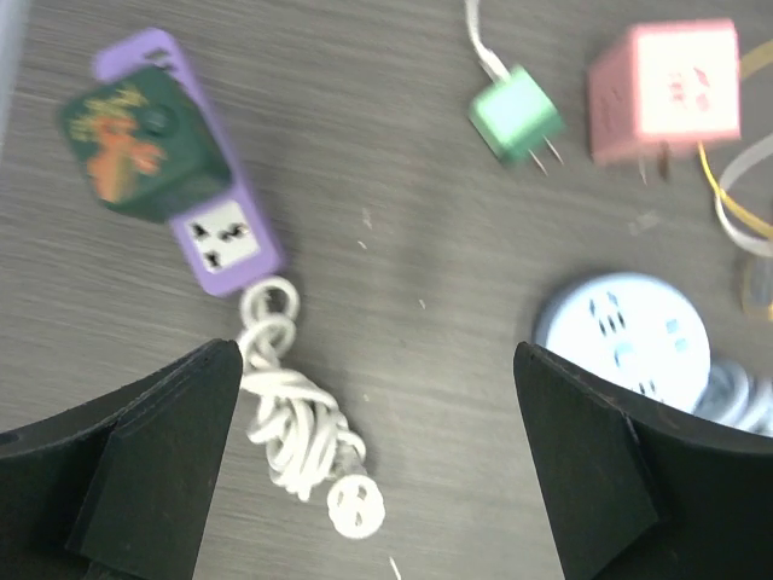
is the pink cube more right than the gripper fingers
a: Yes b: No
a: Yes
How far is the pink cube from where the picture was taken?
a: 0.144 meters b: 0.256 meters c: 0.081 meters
b: 0.256 meters
